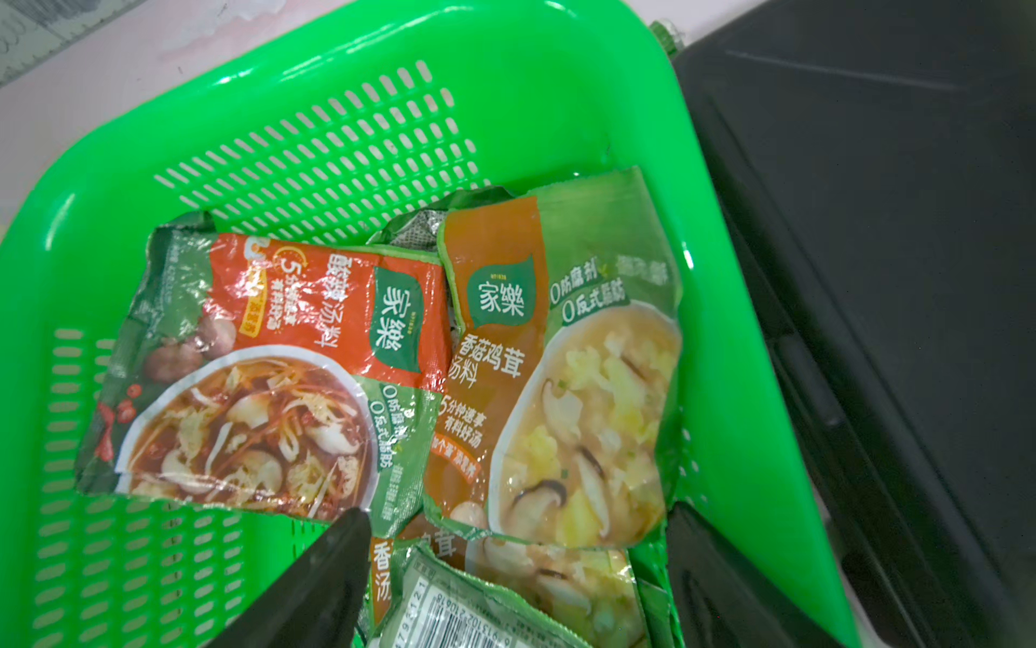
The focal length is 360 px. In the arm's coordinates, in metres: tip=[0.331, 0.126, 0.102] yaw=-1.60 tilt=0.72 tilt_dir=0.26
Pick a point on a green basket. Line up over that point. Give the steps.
Green basket: at (404, 102)
Spot straight below the gripper: (533, 499)
Error right in the image ≈ -0.046 m
Error up in the image ≈ 0.135 m
Image right, in the arm's axes = (cos(yaw), sin(yaw)) = (cos(-1.60), sin(-1.60)) = (-0.029, -1.000)
Image up, in the arm's axes = (-sin(yaw), cos(yaw)) = (1.000, -0.029)
Move = error right × image right + error up × image up = -0.046 × (-0.029, -1.000) + 0.135 × (1.000, -0.029) = (0.136, 0.042) m
Target = tip + move = (0.331, 0.126) + (0.136, 0.042) = (0.467, 0.168) m
Length of the move = √(0.136² + 0.042²) = 0.142 m
Lined up before the move (within 0.02 m)? 0.142 ≥ 0.02, so no
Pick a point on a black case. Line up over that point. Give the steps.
Black case: at (861, 106)
Spot straight below the gripper: (533, 499)
Error right in the image ≈ 0.106 m
Error up in the image ≈ 0.113 m
Image right, in the arm's axes = (cos(yaw), sin(yaw)) = (cos(-1.60), sin(-1.60)) = (-0.029, -1.000)
Image up, in the arm's axes = (-sin(yaw), cos(yaw)) = (1.000, -0.029)
Move = error right × image right + error up × image up = 0.106 × (-0.029, -1.000) + 0.113 × (1.000, -0.029) = (0.110, -0.109) m
Target = tip + move = (0.331, 0.126) + (0.110, -0.109) = (0.441, 0.017) m
Length of the move = √(0.110² + (-0.109)²) = 0.155 m
Lined up before the move (within 0.02 m)? 0.155 ≥ 0.02, so no
